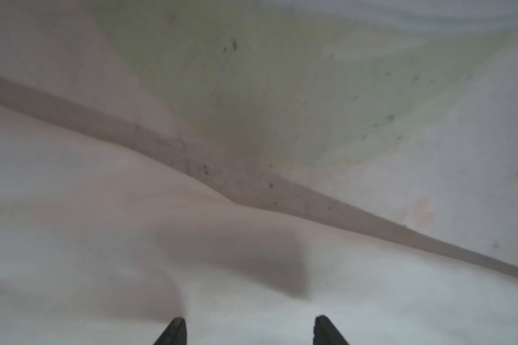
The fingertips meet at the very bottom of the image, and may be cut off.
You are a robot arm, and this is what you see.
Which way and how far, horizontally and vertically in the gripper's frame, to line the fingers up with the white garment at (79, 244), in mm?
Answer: 67 mm left, 30 mm up
